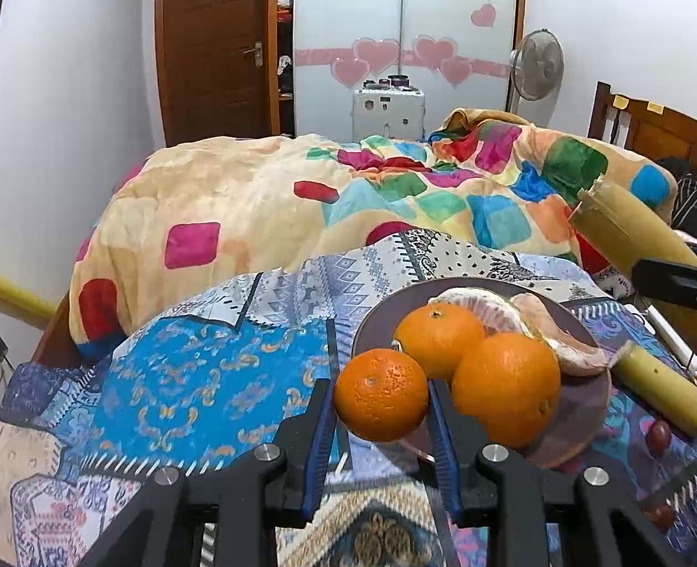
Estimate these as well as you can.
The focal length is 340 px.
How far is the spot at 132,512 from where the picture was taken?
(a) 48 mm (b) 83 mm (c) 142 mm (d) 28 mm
(a)
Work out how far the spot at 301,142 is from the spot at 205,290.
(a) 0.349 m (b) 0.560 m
(b)
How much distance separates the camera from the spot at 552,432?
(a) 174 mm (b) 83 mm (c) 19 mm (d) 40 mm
(a)
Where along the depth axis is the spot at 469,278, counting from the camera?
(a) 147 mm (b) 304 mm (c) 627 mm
(b)
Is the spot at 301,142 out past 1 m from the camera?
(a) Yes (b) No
(b)
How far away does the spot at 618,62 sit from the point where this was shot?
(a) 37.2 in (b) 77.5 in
(a)
